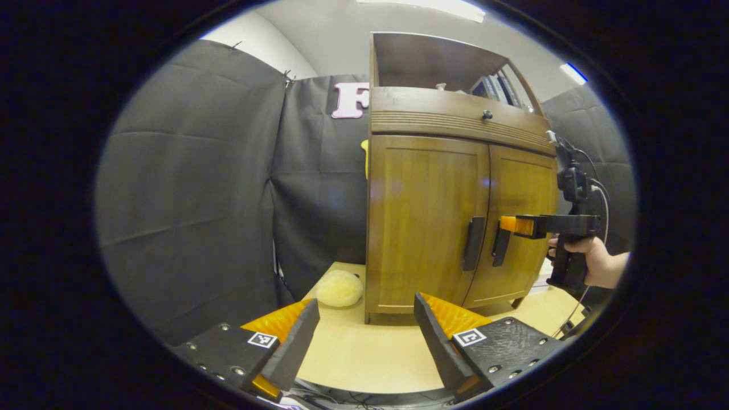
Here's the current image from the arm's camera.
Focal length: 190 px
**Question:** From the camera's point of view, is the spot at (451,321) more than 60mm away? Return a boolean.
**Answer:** true

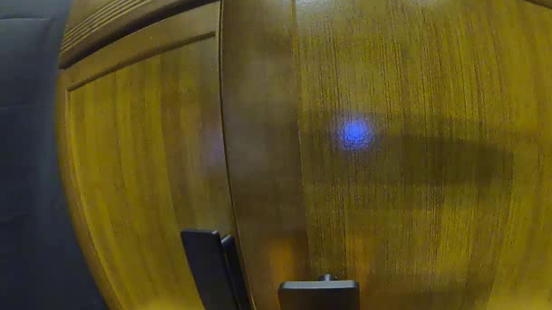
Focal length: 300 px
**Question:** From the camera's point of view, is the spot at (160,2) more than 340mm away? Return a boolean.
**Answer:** false

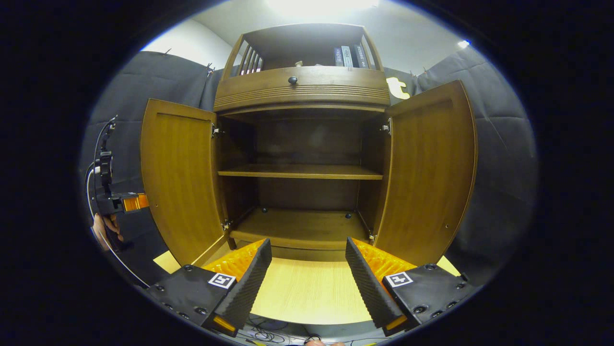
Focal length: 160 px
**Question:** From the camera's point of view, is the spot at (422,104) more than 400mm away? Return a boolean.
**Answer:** false

